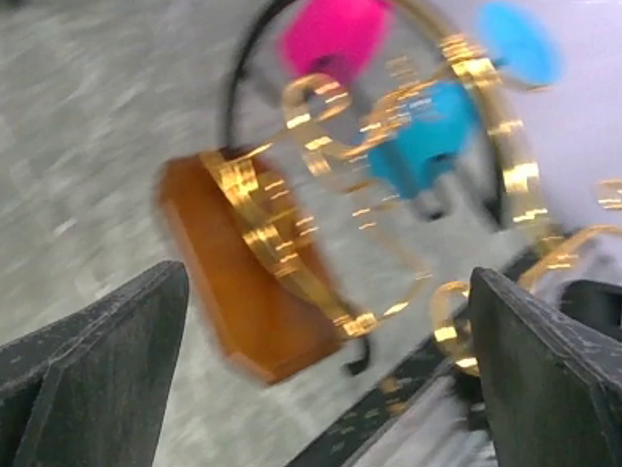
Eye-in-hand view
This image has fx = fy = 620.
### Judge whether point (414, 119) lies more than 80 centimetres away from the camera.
no

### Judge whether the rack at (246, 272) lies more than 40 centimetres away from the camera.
yes

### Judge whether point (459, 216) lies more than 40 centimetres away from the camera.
yes

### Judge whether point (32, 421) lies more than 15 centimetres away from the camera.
no

